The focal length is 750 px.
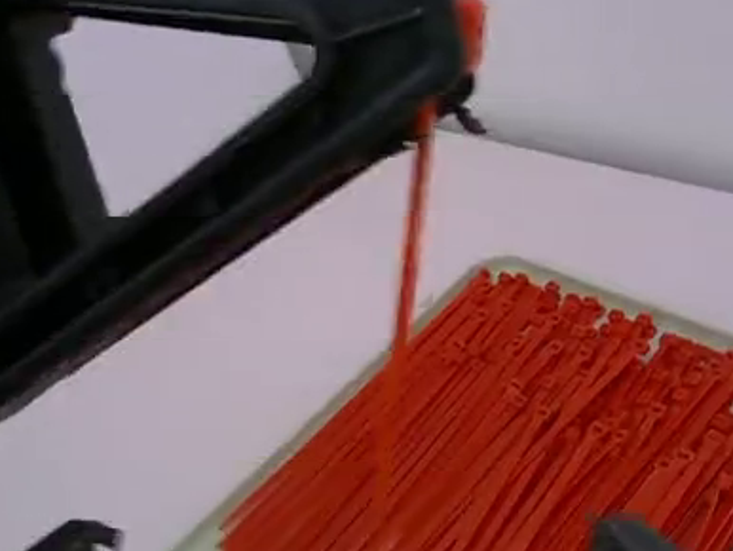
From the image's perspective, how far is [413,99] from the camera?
0.248 feet

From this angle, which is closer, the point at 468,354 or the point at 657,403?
the point at 657,403

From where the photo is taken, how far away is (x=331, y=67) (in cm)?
7.6

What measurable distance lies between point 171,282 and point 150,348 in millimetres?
615

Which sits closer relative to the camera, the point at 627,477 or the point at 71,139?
the point at 71,139

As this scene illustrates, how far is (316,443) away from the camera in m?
0.50

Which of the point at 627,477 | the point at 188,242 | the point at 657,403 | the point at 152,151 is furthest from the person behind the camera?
the point at 152,151

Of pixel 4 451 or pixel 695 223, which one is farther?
pixel 4 451

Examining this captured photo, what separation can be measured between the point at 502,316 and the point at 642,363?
0.10 metres

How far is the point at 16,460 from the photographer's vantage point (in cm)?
61.8

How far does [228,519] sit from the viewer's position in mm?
482

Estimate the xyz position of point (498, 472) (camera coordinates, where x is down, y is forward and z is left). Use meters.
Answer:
(0.113, 0.429, -0.076)

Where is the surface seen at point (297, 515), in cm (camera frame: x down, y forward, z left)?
(15.1, 46.5, 4.4)

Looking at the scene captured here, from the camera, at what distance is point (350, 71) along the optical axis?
0.08 metres

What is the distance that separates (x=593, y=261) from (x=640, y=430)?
164mm

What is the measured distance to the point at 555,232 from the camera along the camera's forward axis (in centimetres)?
58.7

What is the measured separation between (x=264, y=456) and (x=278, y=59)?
20.71 inches

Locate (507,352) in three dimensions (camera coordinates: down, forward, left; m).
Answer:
(0.051, 0.496, -0.093)

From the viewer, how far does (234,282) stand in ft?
2.28

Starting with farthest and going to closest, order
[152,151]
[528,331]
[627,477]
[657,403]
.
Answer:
[152,151]
[528,331]
[657,403]
[627,477]

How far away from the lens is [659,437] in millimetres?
405

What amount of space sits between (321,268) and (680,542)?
380mm

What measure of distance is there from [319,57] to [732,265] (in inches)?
19.25
